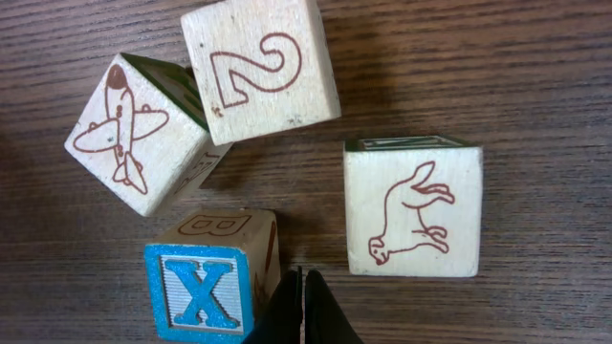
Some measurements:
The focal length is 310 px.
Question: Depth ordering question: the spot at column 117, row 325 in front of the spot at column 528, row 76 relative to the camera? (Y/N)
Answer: N

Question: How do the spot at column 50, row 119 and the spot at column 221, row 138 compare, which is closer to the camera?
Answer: Looks like the spot at column 221, row 138.

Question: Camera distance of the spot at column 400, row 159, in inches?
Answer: The spot at column 400, row 159 sits about 2.6 in away.

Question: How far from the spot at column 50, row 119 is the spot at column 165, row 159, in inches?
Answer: Somewhere around 2.9 in.

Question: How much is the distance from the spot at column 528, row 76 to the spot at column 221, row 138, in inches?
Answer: That's roughly 3.4 in.

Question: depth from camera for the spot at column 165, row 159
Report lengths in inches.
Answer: Somewhere near 3.0 in.

